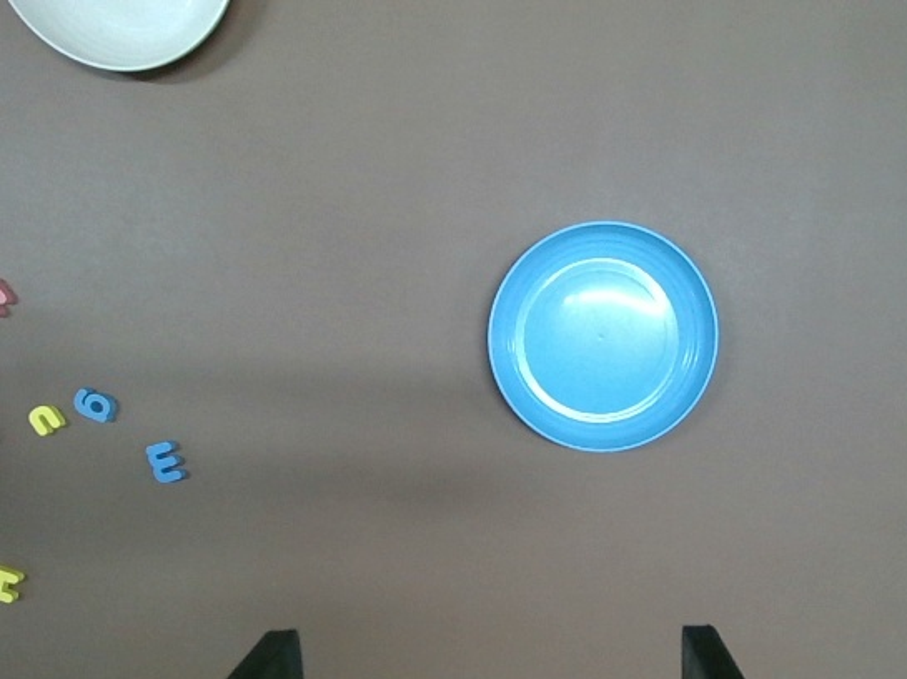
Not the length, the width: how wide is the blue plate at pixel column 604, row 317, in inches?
Approximately 7.8 inches.
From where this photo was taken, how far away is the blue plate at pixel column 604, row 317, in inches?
Approximately 22.4 inches.
